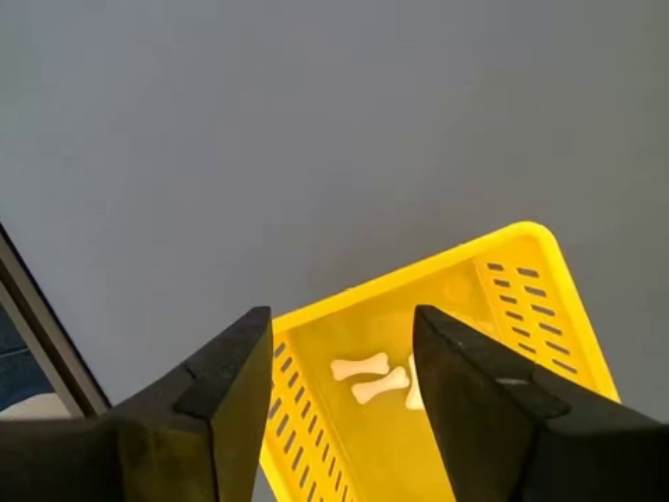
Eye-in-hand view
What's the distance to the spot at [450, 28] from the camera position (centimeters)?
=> The depth is 18.5 cm.
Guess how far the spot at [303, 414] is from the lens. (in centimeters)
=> About 18.9 cm.
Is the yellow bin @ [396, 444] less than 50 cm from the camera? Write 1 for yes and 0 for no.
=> 1
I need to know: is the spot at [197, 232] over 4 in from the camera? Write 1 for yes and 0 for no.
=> 1
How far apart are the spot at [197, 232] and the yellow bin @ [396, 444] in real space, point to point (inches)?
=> Just about 5.2 in.
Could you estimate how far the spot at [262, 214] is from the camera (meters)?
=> That's 0.199 m.
